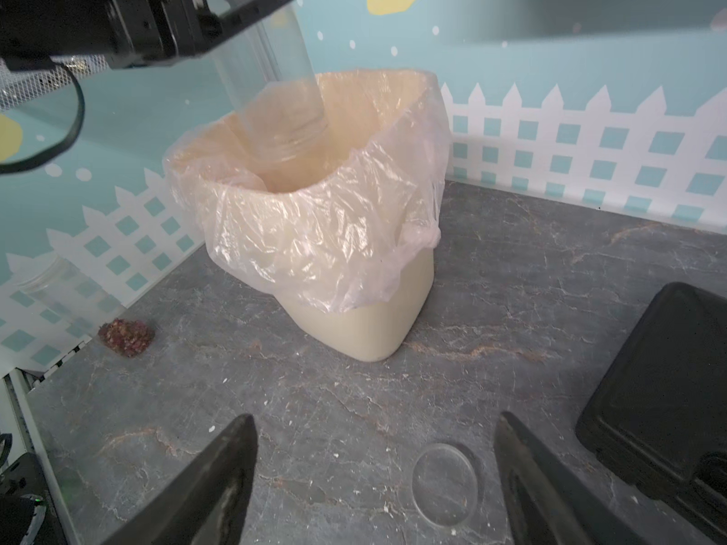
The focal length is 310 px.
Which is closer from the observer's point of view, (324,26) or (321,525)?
(321,525)

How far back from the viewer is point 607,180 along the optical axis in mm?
473

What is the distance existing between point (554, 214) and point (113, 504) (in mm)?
701

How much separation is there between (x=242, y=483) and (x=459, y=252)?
44.9 centimetres

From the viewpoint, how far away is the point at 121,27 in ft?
0.479

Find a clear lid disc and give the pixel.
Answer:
(443, 484)

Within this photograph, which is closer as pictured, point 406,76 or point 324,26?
point 406,76

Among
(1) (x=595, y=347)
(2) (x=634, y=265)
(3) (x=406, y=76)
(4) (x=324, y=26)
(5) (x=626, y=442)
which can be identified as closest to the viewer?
(5) (x=626, y=442)

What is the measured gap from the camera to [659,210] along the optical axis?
454 mm

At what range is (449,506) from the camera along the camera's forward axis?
29.2 cm

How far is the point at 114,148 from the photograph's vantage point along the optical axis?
57.9 cm

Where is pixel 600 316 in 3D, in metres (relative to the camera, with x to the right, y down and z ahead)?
(0.294, 0.050, 0.365)

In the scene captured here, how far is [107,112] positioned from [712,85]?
90.3 cm

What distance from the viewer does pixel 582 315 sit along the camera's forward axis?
0.371 metres

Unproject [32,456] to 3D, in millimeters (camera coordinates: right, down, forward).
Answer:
(-444, 231, 438)

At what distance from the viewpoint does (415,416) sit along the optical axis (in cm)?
34.9

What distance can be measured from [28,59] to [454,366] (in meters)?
0.406

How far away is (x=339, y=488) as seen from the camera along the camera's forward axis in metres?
0.325

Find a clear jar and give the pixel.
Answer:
(277, 113)
